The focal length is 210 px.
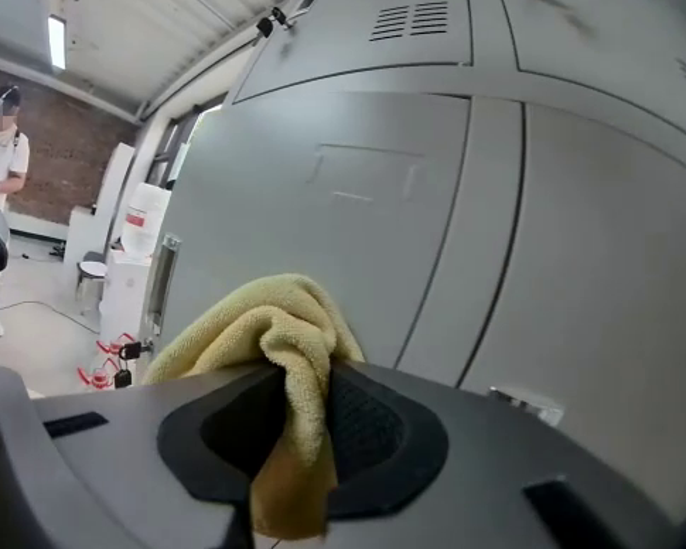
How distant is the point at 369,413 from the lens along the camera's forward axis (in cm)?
7.7

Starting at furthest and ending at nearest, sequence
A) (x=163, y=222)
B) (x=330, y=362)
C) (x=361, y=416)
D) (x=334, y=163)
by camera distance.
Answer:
(x=163, y=222) > (x=334, y=163) > (x=330, y=362) > (x=361, y=416)

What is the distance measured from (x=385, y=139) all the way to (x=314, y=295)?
0.329 ft

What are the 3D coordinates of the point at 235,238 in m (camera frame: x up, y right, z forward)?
(0.027, -0.083, 0.151)

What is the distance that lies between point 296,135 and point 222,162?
87mm

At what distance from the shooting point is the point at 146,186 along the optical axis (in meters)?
0.968

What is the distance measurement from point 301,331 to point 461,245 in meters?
0.084

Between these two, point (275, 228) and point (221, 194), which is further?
point (221, 194)

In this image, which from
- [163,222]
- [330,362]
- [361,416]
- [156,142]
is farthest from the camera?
[156,142]

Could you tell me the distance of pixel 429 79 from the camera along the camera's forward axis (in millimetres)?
107

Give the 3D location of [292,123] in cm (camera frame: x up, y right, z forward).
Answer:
(12.2, -3.8, 14.5)

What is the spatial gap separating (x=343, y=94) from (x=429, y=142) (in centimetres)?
8.1

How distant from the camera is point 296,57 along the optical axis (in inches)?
6.38

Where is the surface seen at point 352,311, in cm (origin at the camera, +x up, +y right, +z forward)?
(-2.0, 0.5, 11.5)

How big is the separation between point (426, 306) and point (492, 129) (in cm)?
10.2

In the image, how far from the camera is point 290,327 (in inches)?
3.59

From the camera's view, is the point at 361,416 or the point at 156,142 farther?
the point at 156,142

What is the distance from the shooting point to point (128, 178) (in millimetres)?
2031

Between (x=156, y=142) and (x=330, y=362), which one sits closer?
(x=330, y=362)

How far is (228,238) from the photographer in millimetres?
154

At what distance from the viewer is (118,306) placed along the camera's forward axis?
0.969 meters

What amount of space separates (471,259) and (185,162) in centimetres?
28.8

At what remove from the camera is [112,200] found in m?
1.932
